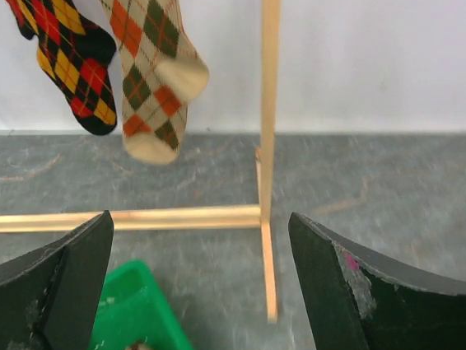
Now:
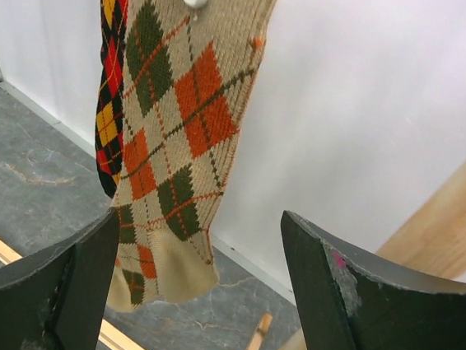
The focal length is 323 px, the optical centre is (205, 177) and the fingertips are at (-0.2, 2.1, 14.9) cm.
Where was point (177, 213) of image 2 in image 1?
[162, 35]
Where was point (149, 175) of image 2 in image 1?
[134, 25]
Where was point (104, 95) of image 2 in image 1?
[50, 47]
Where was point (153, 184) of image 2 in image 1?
[139, 30]
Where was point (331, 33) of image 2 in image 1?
out of view
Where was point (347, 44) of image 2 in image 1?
out of view
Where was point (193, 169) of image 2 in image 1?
out of view
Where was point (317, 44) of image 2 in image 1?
out of view
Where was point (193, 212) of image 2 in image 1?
[170, 24]
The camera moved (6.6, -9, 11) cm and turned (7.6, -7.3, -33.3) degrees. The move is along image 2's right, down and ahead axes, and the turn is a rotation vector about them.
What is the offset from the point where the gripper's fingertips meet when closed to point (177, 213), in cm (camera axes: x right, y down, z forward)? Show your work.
Same point in image 1: (162, 35)
Lens distortion: small
With the camera's turn undone = (162, 35) rotated by (-7.6, 7.3, 33.3) degrees = (272, 92)
Parallax in y = 92 - 213 = -121 px
Pixels from centre = 92 - 177 = -85 px
Depth = (focal length * move down - pixels from centre * move ahead) / parallax = (323 * (-9) - (-85) * 11) / (-121) = (-2907 - (-935)) / (-121) = -1972 / (-121) = 16.3 cm
Right of the camera = (x - centre x) * depth / focal length = (177 - 205) * 16.3 / 323 = -1.4 cm
Down from the camera = (y - centre y) * depth / focal length = (213 - 177) * 16.3 / 323 = 1.8 cm
From the fingertips = (right, down, depth) - fingertips = (-1.4, 1.8, 16.3) - (-0.2, 2.1, 14.9) = (-1.2, -0.3, 1.4) cm
Between the fingers? maybe
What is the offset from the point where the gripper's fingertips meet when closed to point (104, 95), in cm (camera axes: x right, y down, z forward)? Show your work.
Same point in image 1: (50, 47)
Lens distortion: small
With the camera's turn undone = (50, 47) rotated by (-7.6, 7.3, 33.3) degrees = (178, 50)
Parallax in x = 178 - 104 = 74 px
Pixels from centre = 178 - 205 = -27 px
Depth = (focal length * move right - pixels from centre * move ahead) / parallax = (323 * 6.6 - (-27) * 11) / 74 = (2131.8 - (-297)) / 74 = 2428.8 / 74 = 32.8 cm
Right of the camera = (x - centre x) * depth / focal length = (104 - 205) * 32.8 / 323 = -10.3 cm
Down from the camera = (y - centre y) * depth / focal length = (95 - 177) * 32.8 / 323 = -8.3 cm
From the fingertips = (right, down, depth) - fingertips = (-10.3, -8.3, 32.8) - (-0.2, 2.1, 14.9) = (-10.1, -10.4, 17.9) cm
Between the fingers? no
